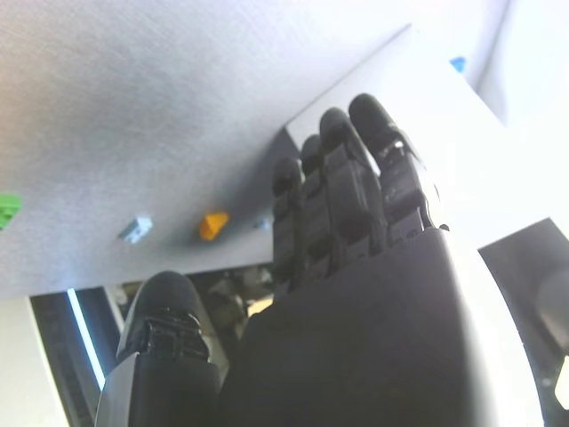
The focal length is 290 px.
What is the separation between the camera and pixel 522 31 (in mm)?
307

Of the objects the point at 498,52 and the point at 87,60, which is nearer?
the point at 87,60

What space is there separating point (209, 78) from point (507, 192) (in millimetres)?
226

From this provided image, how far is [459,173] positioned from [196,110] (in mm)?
206

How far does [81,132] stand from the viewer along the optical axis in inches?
7.32

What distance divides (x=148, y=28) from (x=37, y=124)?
8.6cm

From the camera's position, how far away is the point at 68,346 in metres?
0.53

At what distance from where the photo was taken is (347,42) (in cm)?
23.3

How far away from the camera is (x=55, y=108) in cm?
16.3

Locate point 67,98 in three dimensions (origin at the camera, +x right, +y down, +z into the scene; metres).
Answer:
(-0.133, -0.073, 0.162)

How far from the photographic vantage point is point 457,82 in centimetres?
23.4

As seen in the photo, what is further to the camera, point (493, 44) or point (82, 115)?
point (493, 44)

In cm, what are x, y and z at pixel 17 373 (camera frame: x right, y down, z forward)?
(-46.9, 23.9, 46.2)

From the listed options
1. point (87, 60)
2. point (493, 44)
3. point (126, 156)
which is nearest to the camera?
point (87, 60)

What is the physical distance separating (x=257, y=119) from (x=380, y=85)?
0.369ft

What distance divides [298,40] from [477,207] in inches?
7.07

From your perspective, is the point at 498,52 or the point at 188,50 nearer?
the point at 188,50

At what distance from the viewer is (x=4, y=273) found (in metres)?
0.27

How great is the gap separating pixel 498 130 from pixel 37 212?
36.2 cm

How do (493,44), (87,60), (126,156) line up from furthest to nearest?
(493,44) > (126,156) > (87,60)

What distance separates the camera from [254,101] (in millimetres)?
241

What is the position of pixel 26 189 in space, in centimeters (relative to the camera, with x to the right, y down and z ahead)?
(-19.6, -2.6, 20.2)

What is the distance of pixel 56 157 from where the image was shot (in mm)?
192
